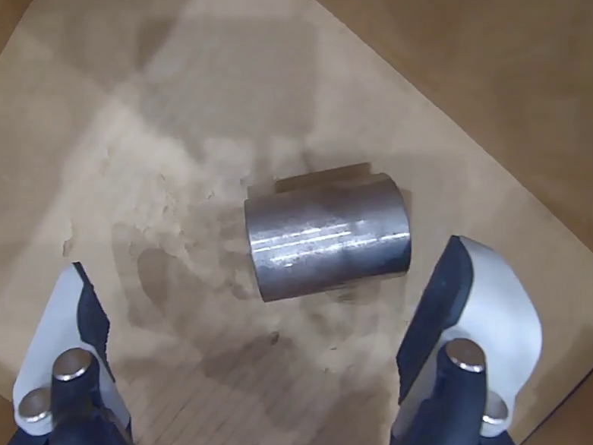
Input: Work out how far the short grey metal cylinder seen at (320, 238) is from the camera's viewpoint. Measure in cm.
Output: 11.5 cm.
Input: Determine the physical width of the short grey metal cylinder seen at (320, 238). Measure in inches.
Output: 1.3 in.
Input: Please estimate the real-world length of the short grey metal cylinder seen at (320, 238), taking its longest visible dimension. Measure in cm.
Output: 5.1 cm.
